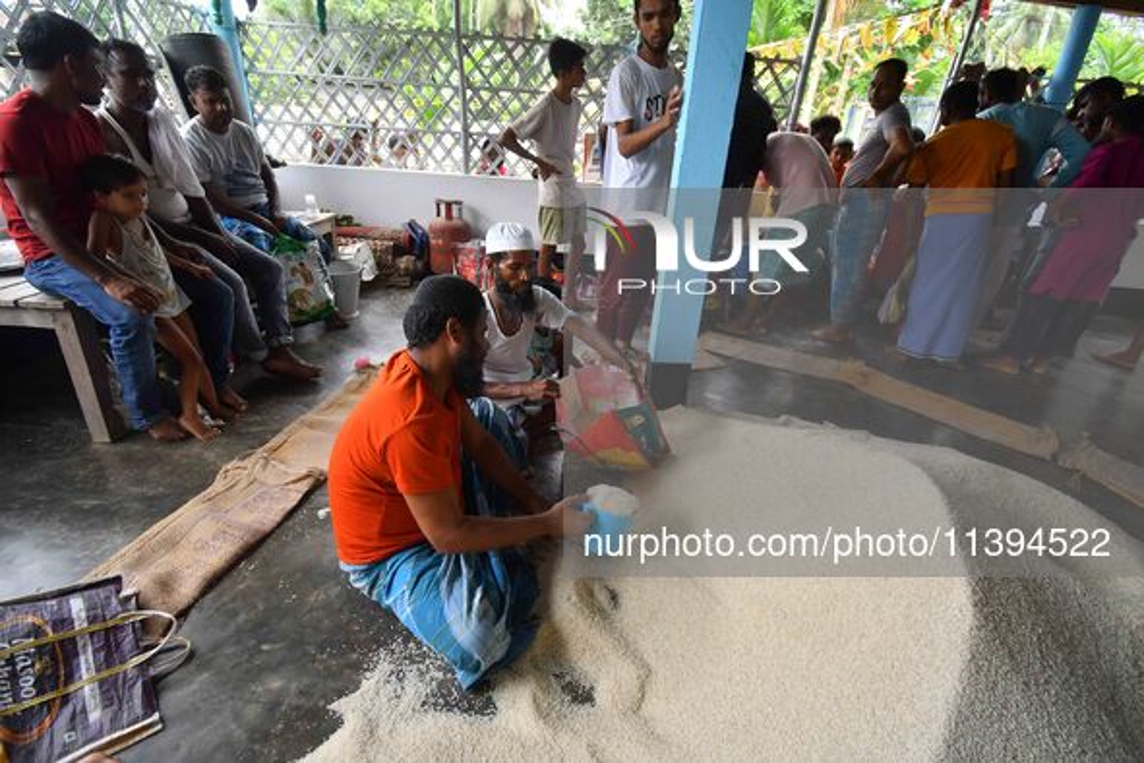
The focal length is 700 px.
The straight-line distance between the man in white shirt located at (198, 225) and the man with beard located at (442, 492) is 7 ft.
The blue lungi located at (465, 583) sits 5 ft from the camera.
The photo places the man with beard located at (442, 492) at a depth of 5 ft.
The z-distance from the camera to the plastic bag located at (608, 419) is 6 ft.
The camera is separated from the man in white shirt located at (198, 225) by 10 ft.
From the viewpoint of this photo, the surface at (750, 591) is 5 ft away.
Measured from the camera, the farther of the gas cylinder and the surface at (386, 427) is the gas cylinder.
